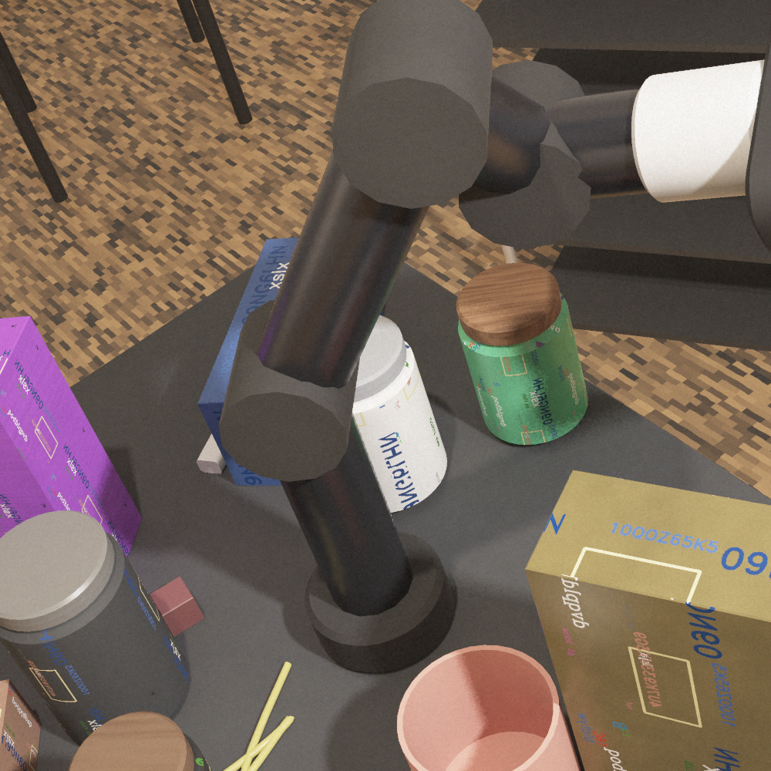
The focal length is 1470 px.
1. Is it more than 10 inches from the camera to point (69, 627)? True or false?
true
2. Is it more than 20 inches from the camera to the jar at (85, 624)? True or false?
true
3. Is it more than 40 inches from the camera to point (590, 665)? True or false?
false
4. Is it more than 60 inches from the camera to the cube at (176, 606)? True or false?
false
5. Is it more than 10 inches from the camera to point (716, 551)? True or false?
true
